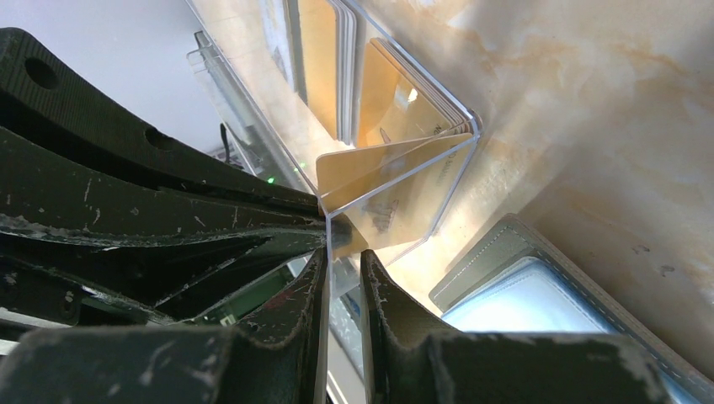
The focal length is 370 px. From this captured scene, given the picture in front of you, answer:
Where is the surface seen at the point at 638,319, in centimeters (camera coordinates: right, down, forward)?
(8.2, 3.3, 10.4)

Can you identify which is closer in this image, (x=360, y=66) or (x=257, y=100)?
(x=360, y=66)

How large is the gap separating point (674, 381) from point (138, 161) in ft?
0.506

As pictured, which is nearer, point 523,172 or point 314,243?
point 523,172

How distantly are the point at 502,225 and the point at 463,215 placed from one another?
44 mm

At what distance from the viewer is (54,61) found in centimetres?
9.2

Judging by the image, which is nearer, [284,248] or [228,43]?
[284,248]

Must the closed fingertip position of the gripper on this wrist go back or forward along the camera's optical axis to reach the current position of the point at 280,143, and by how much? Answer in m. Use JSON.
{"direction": "forward", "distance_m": 0.272}

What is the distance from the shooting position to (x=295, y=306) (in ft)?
0.281

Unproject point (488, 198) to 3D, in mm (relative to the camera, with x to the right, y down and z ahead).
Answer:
(50, -2, 139)

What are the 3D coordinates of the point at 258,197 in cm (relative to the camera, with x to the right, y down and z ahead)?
(-3.5, -0.3, 13.0)

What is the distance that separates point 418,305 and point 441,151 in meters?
0.059

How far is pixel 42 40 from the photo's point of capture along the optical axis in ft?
1.619

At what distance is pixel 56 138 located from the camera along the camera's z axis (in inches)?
3.54

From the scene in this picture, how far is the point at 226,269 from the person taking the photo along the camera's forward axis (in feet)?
0.490

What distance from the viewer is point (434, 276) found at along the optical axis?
216 millimetres

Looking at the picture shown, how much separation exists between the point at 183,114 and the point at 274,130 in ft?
1.267

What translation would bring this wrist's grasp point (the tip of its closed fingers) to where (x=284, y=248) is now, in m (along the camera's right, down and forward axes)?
(-0.026, -0.002, 0.000)

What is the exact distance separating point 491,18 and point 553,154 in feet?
0.139

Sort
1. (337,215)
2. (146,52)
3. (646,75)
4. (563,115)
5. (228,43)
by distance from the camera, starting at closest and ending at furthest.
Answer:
(646,75) → (563,115) → (337,215) → (228,43) → (146,52)

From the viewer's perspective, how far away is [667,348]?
0.093 metres

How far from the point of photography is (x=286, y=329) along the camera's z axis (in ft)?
0.231

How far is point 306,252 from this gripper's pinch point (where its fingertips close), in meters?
0.021

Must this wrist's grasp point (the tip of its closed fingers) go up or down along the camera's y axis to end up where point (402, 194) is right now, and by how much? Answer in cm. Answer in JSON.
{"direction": "up", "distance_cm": 2.5}

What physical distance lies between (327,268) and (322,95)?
121 millimetres

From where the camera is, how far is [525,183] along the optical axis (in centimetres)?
11.9

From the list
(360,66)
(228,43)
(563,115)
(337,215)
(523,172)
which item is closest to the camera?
(563,115)
